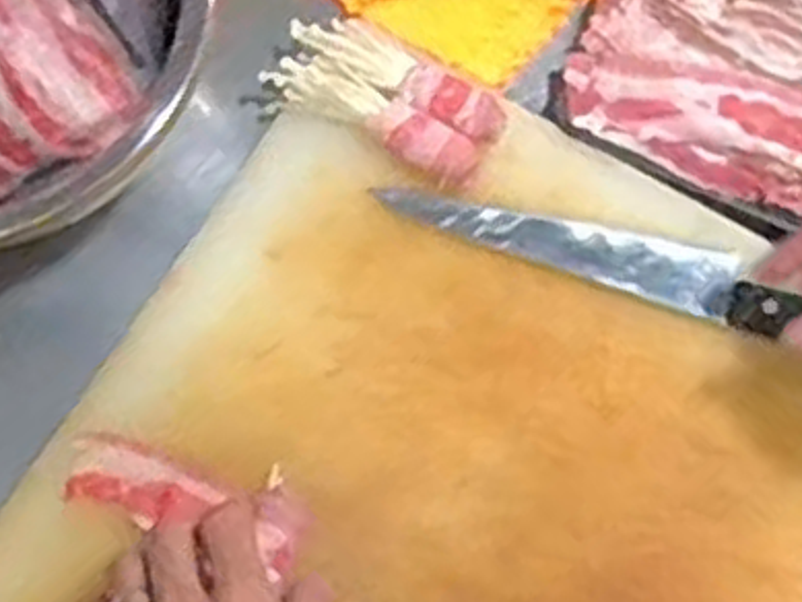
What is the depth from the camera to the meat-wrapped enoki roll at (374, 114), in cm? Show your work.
Edges: (268, 72), (476, 172)
Actual size parallel to the image plane: about 12.2 cm
Size in the image = sqrt((476 - 268)^2 + (172 - 72)^2) = 231 px
Focal length: about 1280 px
Depth = focal length * actual size / size in the image = 1280 * 12.2 / 231 = 67.6 cm
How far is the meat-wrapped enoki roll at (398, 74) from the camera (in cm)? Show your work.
Edges: (294, 21), (501, 131)
Actual size parallel to the image plane: about 12.6 cm
Size in the image = sqrt((501 - 294)^2 + (131 - 21)^2) = 234 px
Depth = focal length * actual size / size in the image = 1280 * 12.6 / 234 = 68.9 cm
